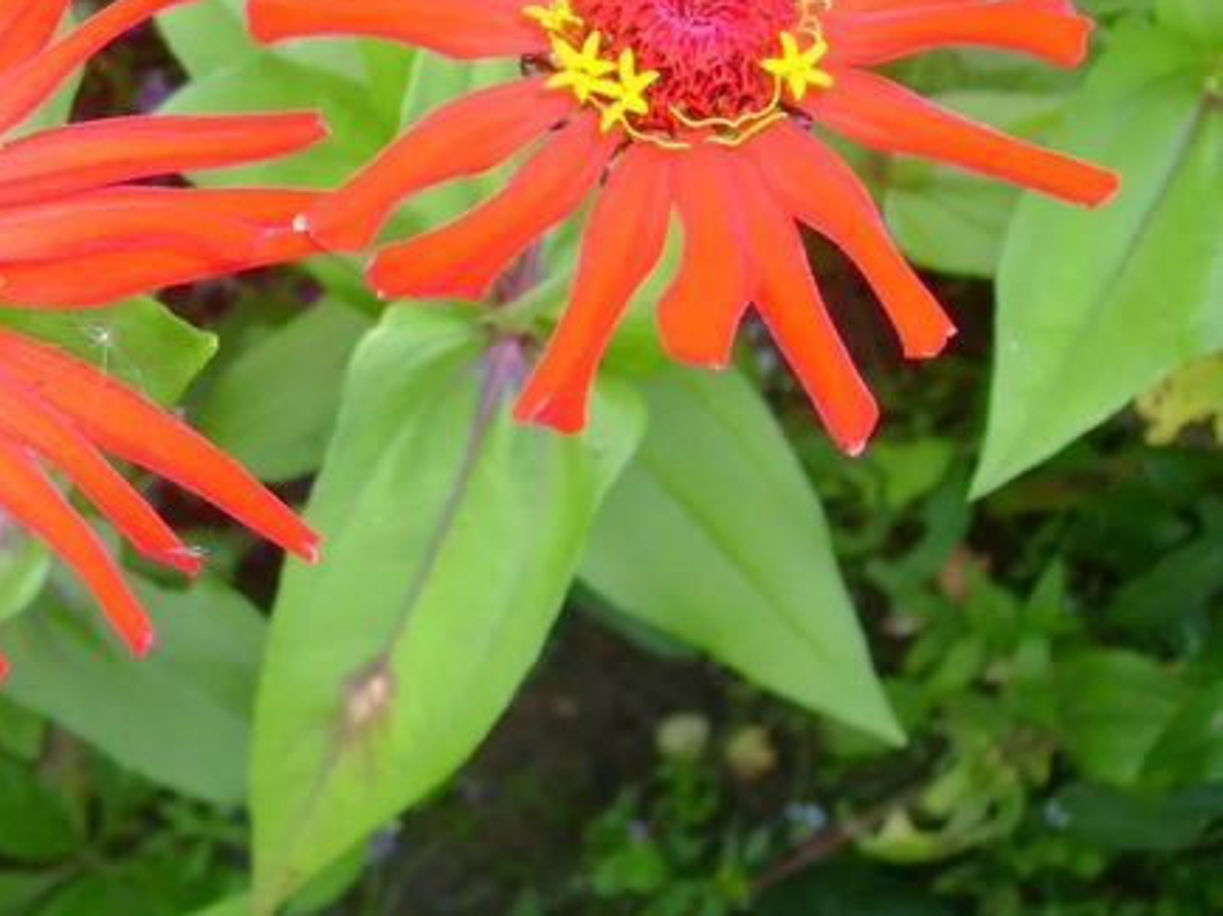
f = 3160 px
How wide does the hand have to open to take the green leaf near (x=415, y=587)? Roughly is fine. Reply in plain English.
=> Just about 25mm.
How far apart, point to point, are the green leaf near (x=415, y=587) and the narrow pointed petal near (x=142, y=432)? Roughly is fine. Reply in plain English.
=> 71mm
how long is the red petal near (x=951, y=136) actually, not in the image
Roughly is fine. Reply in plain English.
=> Somewhere around 25mm.
